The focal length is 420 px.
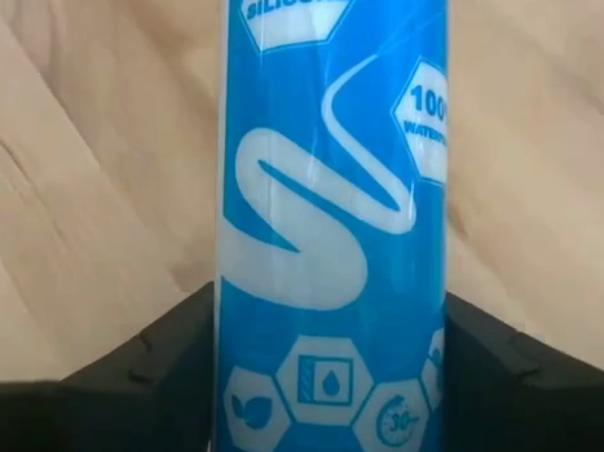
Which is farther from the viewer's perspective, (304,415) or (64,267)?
(64,267)

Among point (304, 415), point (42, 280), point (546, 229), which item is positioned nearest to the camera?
point (304, 415)

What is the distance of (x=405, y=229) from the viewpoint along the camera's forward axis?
7.3cm

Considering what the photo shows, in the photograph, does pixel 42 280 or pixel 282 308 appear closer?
pixel 282 308

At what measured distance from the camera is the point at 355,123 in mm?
72

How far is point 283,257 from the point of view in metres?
0.071

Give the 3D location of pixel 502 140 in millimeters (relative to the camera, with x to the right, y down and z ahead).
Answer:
(80, -34, 172)

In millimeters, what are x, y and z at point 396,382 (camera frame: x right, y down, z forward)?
(16, 27, 72)

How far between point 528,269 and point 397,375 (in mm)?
106

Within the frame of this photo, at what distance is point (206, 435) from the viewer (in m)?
0.083

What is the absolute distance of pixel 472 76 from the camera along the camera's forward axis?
0.182 m

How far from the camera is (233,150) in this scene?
0.249 feet

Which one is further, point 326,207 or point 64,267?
point 64,267

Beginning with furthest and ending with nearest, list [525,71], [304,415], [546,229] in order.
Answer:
[525,71] → [546,229] → [304,415]

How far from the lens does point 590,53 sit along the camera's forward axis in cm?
19.1

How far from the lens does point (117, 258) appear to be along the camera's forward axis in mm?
143

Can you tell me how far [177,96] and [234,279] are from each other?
0.118m

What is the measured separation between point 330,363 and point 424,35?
0.061m

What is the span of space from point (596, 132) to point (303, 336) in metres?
0.171

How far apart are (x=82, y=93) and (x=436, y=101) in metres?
0.146

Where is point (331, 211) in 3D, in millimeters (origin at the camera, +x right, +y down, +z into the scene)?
(5, -3, 71)

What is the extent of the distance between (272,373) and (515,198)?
5.21 inches

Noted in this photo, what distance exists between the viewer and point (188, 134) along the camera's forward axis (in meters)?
0.161
